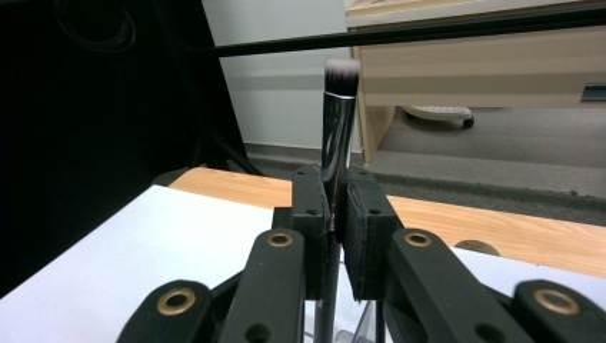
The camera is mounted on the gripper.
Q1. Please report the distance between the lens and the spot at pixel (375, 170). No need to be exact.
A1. Roughly 61 inches from the viewpoint.

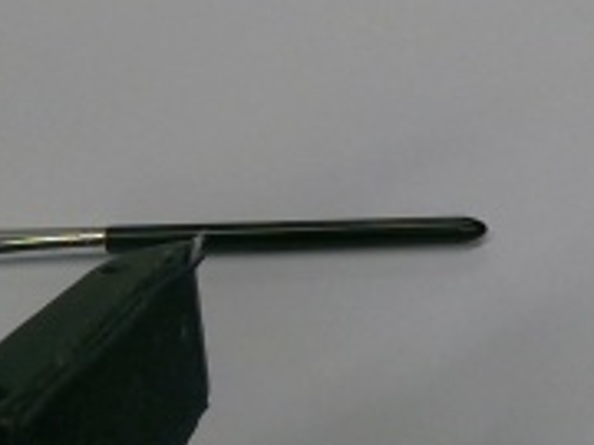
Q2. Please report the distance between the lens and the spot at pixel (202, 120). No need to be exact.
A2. Roughly 9 inches from the viewpoint.

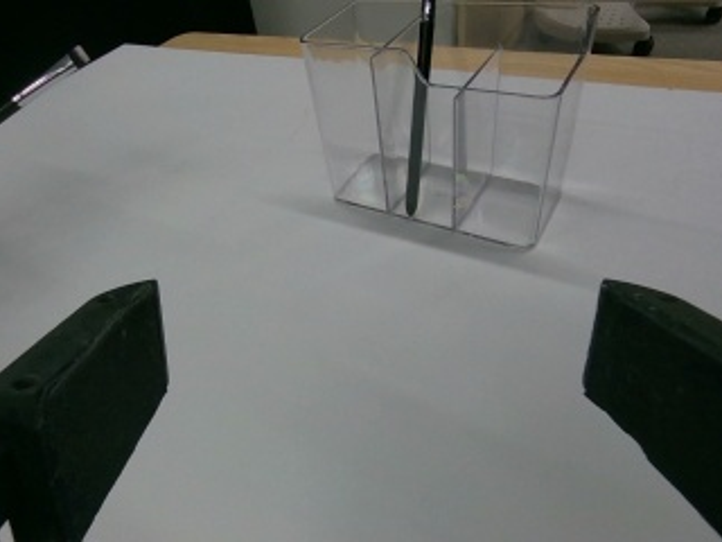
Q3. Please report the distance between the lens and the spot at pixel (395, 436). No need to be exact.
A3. Roughly 8 inches from the viewpoint.

